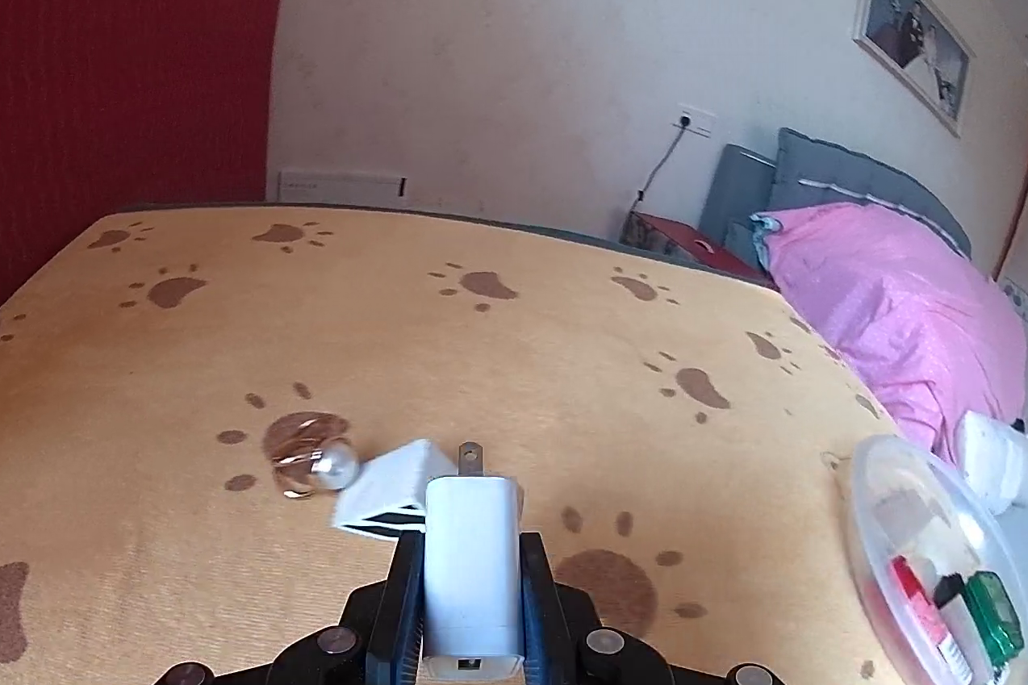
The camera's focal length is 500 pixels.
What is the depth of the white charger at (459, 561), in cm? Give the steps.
Actual size ≈ 2.0 cm
Opposite edges: (424, 561), (518, 562)
Size in pixels = √((518 − 424)² + (562 − 561)²) = 94 px
Depth = focal length × actual size / size in pixels = 500 × 2.0 / 94 = 10.6 cm
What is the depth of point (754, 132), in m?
1.408
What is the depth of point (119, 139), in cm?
41.3
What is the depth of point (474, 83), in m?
1.272
